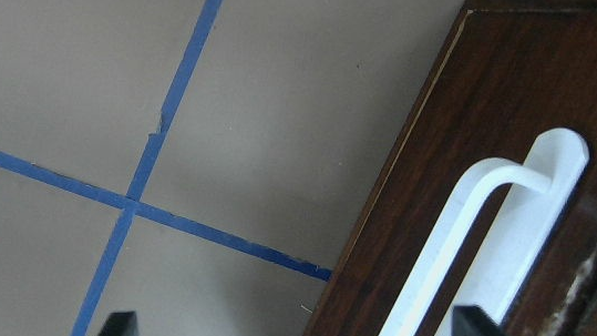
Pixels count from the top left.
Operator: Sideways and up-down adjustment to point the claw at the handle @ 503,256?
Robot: Right 9.4 centimeters and up 0.1 centimeters
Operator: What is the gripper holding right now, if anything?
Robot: Nothing that can be seen
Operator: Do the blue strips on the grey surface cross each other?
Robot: Yes, the blue strips cross each other.
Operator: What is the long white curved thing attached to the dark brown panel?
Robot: It is a handle on a white backing plate.
